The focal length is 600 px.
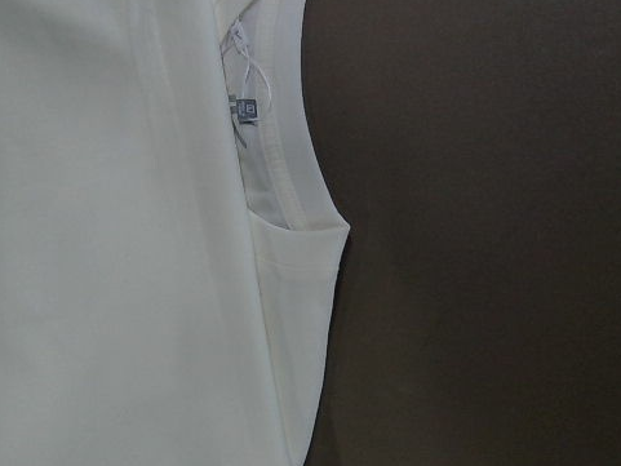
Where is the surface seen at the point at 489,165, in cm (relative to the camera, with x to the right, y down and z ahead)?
(8.9, -3.3, 29.7)

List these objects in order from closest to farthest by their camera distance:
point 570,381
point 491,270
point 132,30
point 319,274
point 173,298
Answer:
point 570,381
point 491,270
point 319,274
point 173,298
point 132,30

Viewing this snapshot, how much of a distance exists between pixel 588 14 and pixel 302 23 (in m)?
0.15

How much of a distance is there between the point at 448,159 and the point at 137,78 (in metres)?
0.20

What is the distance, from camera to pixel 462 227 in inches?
11.68

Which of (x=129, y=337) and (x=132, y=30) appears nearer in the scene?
(x=129, y=337)

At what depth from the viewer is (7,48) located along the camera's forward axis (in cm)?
42.6

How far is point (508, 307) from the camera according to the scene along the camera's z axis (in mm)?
283

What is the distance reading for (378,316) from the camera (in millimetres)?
304

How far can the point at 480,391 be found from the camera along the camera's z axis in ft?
0.92

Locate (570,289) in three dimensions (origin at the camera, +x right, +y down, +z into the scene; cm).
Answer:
(11.9, 2.6, 27.5)

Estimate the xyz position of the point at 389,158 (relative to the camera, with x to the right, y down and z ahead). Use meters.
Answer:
(0.042, -0.040, 0.317)

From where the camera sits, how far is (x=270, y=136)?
338 millimetres

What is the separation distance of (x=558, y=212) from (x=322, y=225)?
116 mm

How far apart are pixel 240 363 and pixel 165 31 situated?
20.9cm

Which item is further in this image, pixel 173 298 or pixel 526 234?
pixel 173 298

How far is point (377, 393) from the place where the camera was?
0.977ft

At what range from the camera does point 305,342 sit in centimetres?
31.4

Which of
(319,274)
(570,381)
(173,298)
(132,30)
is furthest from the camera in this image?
(132,30)

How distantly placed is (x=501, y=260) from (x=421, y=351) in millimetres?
59

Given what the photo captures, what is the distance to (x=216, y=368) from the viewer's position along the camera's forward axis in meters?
0.33

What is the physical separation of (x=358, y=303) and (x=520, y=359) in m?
0.08

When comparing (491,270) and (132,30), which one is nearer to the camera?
(491,270)
